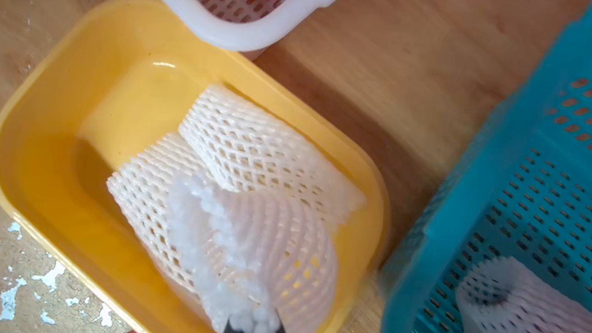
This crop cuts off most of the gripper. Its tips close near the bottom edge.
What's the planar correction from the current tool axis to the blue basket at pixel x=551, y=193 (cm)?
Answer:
right by 25.3, down by 4.0
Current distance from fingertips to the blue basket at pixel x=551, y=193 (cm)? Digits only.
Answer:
29.4
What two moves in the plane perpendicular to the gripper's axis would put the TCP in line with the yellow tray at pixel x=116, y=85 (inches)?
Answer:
left by 4.8, up by 1.4
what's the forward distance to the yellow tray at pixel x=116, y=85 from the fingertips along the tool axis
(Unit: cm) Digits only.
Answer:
18.5
